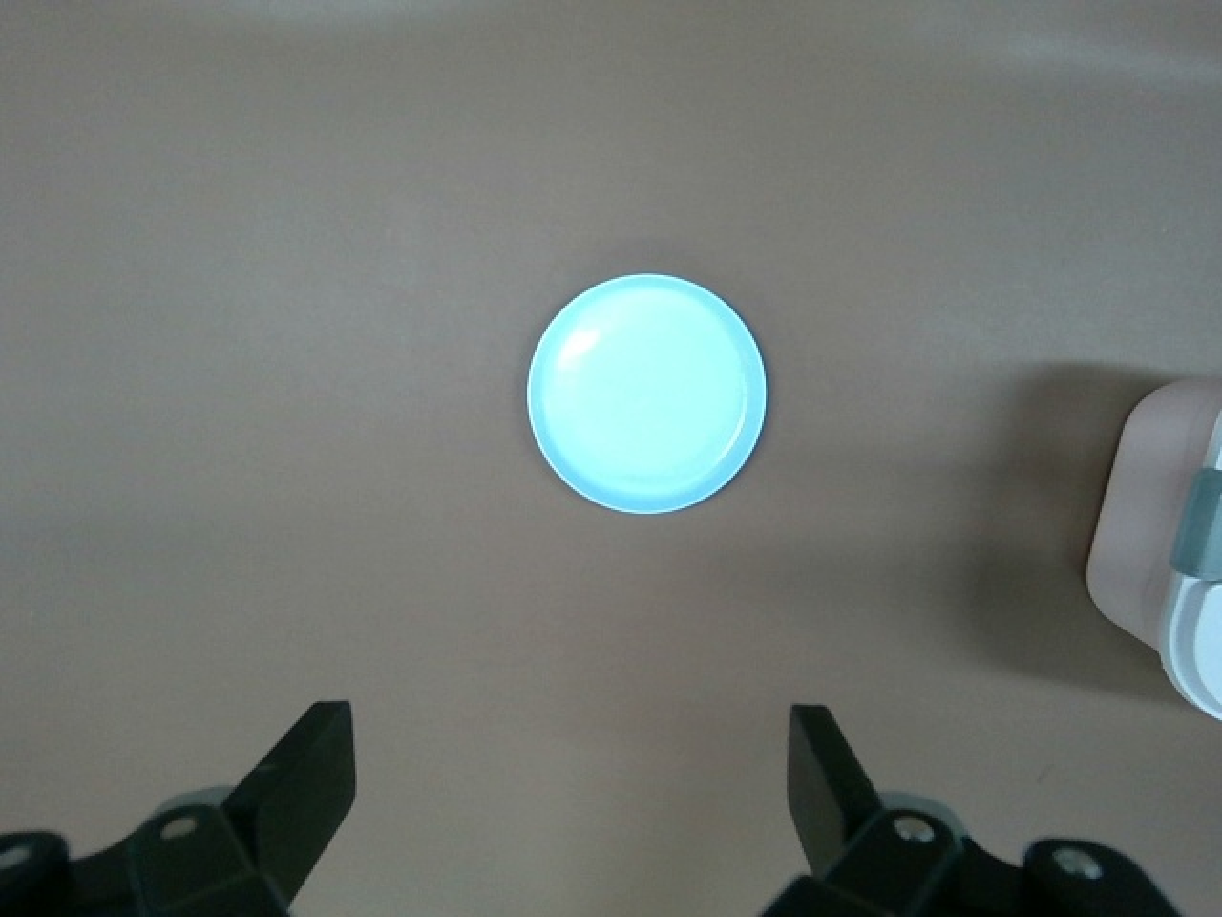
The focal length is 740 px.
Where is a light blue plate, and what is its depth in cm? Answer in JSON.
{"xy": [646, 390], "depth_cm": 58.9}
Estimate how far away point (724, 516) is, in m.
0.604
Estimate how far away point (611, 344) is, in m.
0.586
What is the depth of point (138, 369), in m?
0.617
